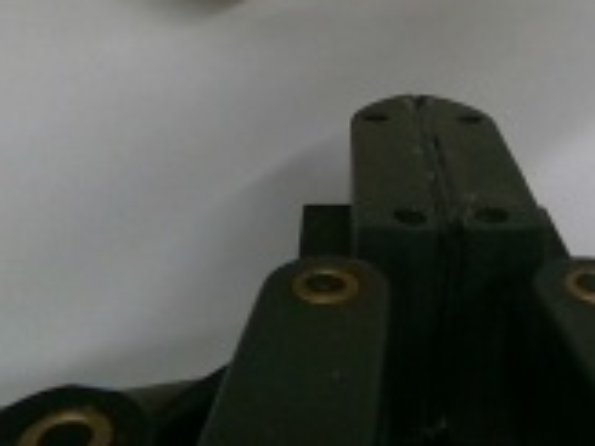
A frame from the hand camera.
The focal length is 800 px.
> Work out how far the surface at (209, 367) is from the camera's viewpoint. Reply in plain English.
The depth of the surface at (209, 367) is 11.0 centimetres.
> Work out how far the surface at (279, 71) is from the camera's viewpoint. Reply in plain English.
The depth of the surface at (279, 71) is 12.5 centimetres.
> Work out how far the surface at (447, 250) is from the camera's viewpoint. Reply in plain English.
The depth of the surface at (447, 250) is 7.7 centimetres.
